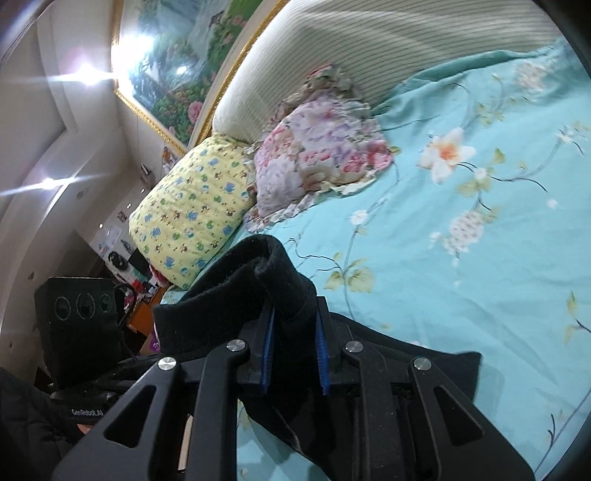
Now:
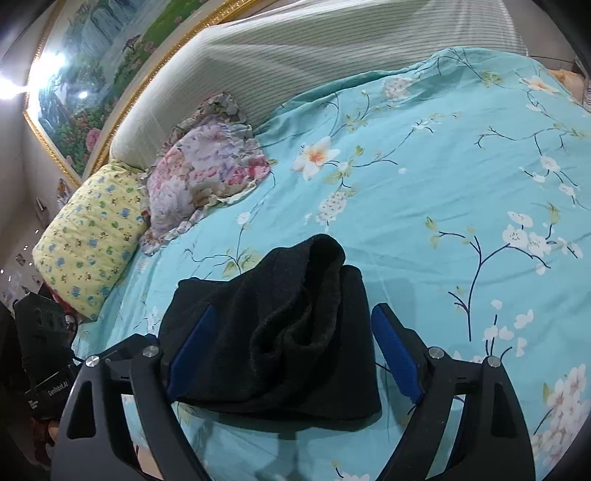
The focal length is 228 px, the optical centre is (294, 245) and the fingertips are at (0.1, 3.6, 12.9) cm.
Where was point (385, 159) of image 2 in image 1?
[531, 179]
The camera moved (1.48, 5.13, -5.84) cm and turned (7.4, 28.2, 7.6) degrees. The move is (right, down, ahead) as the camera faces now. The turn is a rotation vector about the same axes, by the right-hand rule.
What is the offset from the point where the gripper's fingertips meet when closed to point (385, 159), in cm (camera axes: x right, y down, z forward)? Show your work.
Match in image 1: (531, 179)
Lens distortion: too large to triangulate
Depth ≈ 29.4 cm
Right of the camera ≈ 13.1 cm
Down from the camera ≈ -12.3 cm
Offset = (right, down, depth) - fingertips = (13.1, -12.3, 29.4) - (0.1, 3.6, 12.9) = (13.0, -15.9, 16.5) cm
Between the fingers? no
